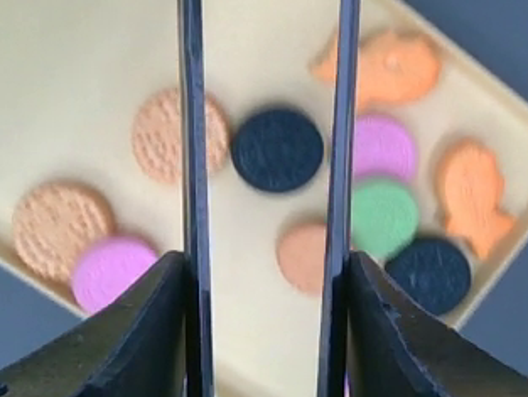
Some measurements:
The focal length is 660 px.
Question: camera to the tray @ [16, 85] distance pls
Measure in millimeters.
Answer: ~322 mm

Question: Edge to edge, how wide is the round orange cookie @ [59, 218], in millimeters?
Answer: ~49 mm

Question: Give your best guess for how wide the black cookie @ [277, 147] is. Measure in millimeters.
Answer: ~44 mm

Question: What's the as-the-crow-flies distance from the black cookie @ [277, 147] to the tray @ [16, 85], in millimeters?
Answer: ~132 mm

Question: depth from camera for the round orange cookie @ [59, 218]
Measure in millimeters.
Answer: ~325 mm

